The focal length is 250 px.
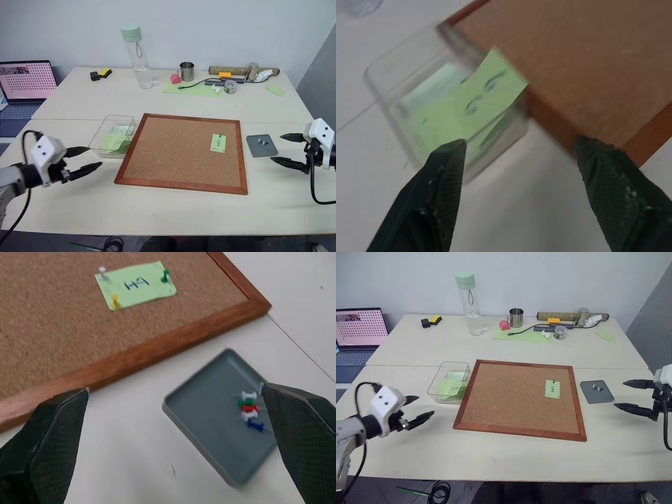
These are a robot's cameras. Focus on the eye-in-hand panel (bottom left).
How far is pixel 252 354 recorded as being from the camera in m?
0.25

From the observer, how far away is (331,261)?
34.3cm

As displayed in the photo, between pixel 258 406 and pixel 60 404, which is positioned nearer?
pixel 60 404

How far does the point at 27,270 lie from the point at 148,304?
0.414ft

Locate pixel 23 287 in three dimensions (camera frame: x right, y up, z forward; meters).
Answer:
(-0.137, 0.085, 0.225)

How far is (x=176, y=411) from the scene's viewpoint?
0.683 feet

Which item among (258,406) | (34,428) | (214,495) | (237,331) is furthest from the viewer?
(237,331)

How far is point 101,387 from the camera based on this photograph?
0.21 meters

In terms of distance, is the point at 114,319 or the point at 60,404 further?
the point at 114,319

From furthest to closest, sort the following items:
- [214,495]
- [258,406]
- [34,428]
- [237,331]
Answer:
1. [237,331]
2. [258,406]
3. [214,495]
4. [34,428]

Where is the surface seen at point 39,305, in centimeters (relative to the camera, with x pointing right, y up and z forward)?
(-11.9, 6.7, 22.0)

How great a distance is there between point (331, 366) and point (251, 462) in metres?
0.14

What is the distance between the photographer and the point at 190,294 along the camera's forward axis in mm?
261

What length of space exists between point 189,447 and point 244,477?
1.84 inches

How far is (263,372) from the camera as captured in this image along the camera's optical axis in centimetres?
24.2

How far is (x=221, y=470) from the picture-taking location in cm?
19.6

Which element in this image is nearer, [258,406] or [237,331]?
[258,406]

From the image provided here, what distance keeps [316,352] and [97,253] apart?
0.26 meters

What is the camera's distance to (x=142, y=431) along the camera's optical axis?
0.20 metres

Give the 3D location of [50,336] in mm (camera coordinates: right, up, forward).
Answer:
(-102, 36, 210)

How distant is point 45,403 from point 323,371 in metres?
0.27

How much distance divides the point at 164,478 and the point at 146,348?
0.11 meters

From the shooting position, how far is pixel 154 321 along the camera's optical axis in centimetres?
23.8
